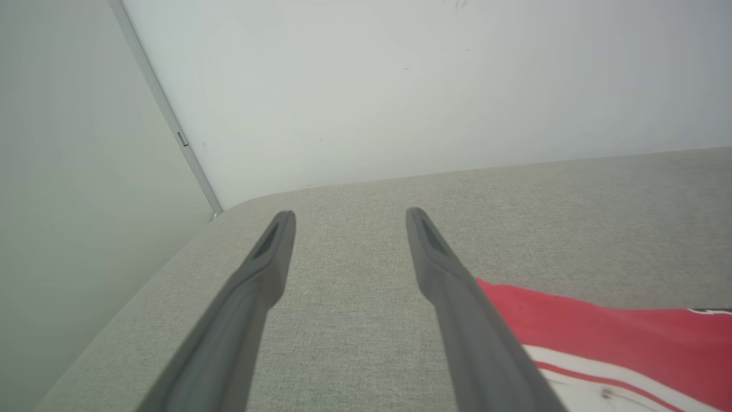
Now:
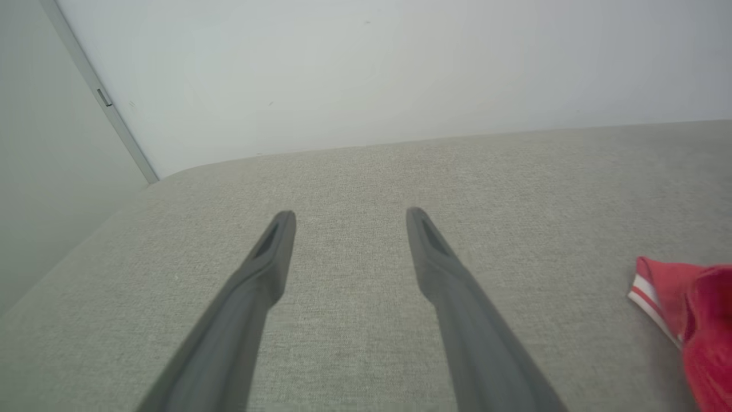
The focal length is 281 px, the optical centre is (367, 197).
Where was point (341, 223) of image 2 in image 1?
[391, 246]
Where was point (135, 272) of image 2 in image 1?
[223, 284]
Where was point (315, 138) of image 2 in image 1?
[359, 170]
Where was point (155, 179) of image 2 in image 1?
[220, 211]
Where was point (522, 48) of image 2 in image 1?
[553, 84]
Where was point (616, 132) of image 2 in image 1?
[649, 161]
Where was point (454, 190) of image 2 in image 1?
[492, 217]
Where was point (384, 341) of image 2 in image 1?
[435, 342]
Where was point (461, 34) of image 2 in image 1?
[492, 75]
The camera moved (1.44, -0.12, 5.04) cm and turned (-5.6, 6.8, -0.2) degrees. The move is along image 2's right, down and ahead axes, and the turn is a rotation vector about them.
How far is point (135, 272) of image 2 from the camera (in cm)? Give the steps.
Match in image 1: (223, 284)
Lens distortion: too large to triangulate
Estimated depth ≈ 25.4 cm
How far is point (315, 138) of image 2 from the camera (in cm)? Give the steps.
Match in image 1: (359, 170)
Lens distortion: small
Without the rotation = (359, 170) rotated by (5.6, -6.8, 0.2) degrees = (325, 141)
Parallax in x = 325 - 315 = 10 px
Pixels from centre = 325 - 367 = -42 px
Depth = (focal length × move right - pixels from centre × move ahead) / parallax = (281 × 1.44 - (-42) × 5.04) / 10 = (404.64 - (-211.68)) / 10 = 616.32 / 10 = 61.6 cm
